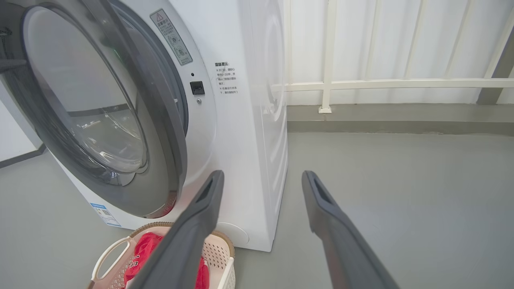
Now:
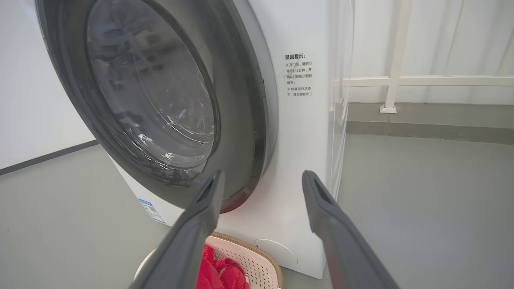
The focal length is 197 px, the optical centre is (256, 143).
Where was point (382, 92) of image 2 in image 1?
[320, 95]
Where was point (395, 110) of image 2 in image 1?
[330, 110]
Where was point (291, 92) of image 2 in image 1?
[223, 91]
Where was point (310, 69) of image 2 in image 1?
[234, 73]
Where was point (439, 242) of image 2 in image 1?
[363, 212]
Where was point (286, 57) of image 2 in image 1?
[215, 64]
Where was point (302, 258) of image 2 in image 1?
[252, 236]
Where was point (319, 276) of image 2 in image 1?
[268, 249]
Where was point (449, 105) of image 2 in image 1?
[373, 104]
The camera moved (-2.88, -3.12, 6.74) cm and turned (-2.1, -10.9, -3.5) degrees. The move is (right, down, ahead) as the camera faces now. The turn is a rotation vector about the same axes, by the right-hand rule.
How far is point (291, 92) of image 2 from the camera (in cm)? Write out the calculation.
Match in image 1: (223, 91)
Lens distortion: small
With the camera's turn undone = (223, 91) rotated by (2.1, 10.9, 3.5) degrees = (264, 83)
Shift in x = 264 - 291 = -27 px
Pixels from centre = 264 - 256 = 8 px
Depth = (focal length * move right - pixels from centre * move ahead) / shift = (197 * (-2.88) - 8 * 6.74) / (-27) = (-567.36 - 53.92) / (-27) = -621.28 / (-27) = 23.0 cm
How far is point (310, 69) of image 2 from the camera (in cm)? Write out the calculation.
Match in image 1: (234, 73)
Lens distortion: small
With the camera's turn undone = (234, 73) rotated by (2.1, 10.9, 3.5) degrees = (276, 65)
Shift in x = 276 - 310 = -34 px
Pixels from centre = 276 - 256 = 20 px
Depth = (focal length * move right - pixels from centre * move ahead) / shift = (197 * (-2.88) - 20 * 6.74) / (-34) = (-567.36 - 134.8) / (-34) = -702.16 / (-34) = 20.7 cm
